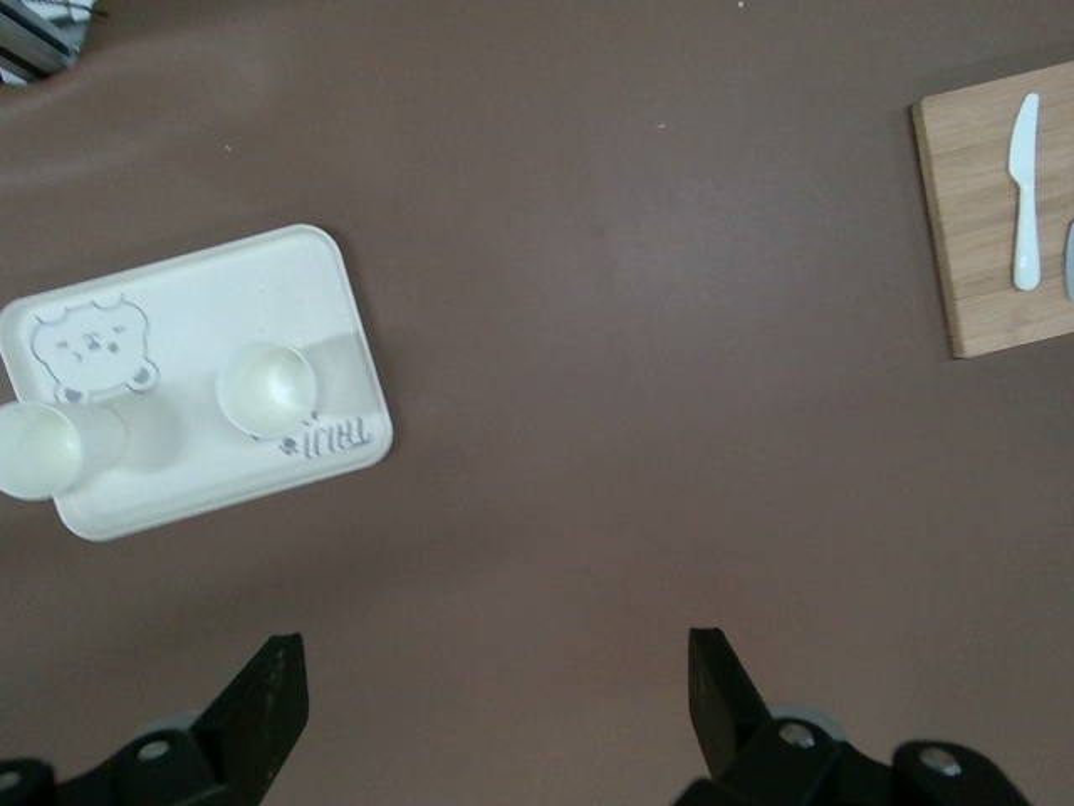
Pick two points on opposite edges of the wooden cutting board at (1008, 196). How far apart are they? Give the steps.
Actual span ≈ 23.8 cm
Endpoints: (990, 80), (1032, 341)
Apparent span = √((1032 - 990)² + (341 - 80)²) = 264 px
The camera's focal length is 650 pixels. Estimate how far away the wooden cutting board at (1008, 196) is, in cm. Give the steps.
Distance from the camera = focal length × actual span / apparent span = 650 × 23.8 / 264 = 58.6 cm
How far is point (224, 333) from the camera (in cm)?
57.8
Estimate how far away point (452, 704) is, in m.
0.620
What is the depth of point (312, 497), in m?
0.597
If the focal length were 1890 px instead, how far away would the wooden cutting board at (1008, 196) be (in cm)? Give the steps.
Distance from the camera = focal length × actual span / apparent span = 1890 × 23.8 / 264 = 170.4 cm
